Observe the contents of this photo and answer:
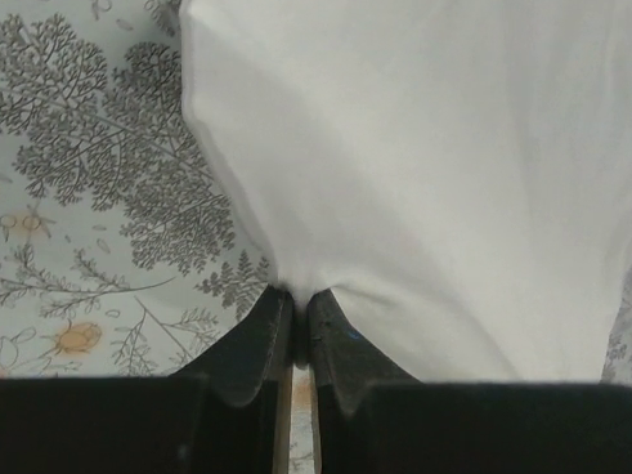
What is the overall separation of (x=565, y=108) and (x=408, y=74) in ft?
0.419

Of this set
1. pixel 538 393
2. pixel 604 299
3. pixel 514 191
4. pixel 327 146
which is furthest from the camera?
pixel 604 299

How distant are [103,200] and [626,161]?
0.346 metres

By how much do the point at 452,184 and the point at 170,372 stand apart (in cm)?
19.7

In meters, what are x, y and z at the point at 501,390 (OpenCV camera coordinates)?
(0.012, 0.010, 0.034)

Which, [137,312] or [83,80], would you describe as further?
[137,312]

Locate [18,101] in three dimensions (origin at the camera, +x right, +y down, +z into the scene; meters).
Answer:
(-0.117, -0.053, 0.193)

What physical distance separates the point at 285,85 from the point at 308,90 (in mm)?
12

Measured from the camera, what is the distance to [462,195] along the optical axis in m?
0.305

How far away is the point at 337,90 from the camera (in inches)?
9.55

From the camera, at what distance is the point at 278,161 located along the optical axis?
0.244 m

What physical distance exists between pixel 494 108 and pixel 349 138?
0.095 meters

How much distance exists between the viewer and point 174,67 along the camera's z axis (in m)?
0.217

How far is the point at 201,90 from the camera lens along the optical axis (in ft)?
0.710

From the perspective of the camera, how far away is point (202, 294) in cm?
27.7

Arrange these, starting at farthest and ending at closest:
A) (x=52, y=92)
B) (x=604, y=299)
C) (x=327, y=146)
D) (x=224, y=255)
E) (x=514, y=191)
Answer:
(x=604, y=299) > (x=514, y=191) > (x=224, y=255) > (x=327, y=146) > (x=52, y=92)

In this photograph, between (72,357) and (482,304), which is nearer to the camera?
(72,357)

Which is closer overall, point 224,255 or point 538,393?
point 538,393

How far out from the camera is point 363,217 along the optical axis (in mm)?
277

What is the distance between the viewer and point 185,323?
280mm

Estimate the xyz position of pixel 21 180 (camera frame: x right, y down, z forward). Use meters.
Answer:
(-0.123, -0.023, 0.206)

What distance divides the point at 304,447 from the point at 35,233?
26.0 centimetres

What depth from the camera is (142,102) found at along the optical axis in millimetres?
217
